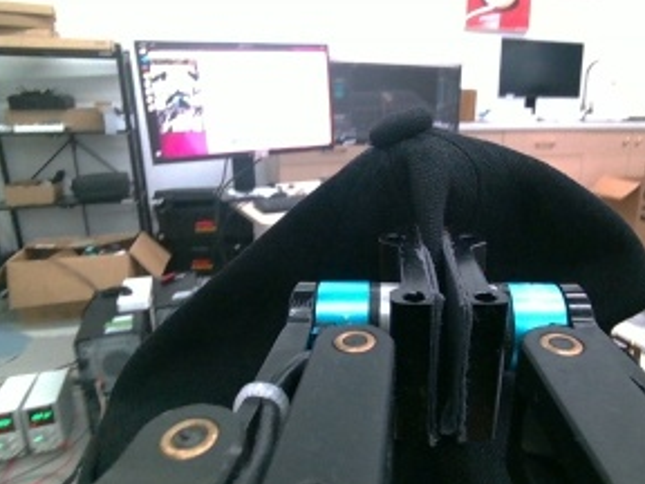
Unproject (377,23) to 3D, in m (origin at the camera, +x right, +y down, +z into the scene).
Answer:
(0.333, -1.307, 2.892)

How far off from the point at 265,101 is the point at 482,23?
2.042 meters

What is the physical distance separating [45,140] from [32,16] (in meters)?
0.674

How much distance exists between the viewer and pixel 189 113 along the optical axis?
1.599m

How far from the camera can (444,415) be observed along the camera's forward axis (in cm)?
8.8

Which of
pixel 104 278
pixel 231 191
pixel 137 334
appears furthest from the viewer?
pixel 104 278

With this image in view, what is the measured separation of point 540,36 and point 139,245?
279.2 cm

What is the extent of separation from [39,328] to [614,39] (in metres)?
3.860

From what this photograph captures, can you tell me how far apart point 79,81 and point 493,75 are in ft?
8.083

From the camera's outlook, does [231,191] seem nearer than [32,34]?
Yes

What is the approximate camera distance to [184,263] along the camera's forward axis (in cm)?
281.7

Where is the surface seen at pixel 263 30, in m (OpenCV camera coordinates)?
(-0.326, -1.191, 2.796)

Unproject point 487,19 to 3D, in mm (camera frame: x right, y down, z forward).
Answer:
(1060, -1438, 3026)

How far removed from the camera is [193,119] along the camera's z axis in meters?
1.606

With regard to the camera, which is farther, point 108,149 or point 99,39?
point 108,149

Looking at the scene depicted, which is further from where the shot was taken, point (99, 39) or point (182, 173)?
point (182, 173)

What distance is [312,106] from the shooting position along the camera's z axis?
174.5 centimetres

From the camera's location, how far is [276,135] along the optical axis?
1713 mm

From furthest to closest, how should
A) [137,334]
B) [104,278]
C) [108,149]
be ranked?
[108,149] > [104,278] > [137,334]

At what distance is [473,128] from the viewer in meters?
2.701

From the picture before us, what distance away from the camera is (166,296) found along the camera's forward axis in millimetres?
1701

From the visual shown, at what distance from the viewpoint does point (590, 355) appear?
0.215 feet

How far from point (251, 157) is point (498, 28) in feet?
7.144
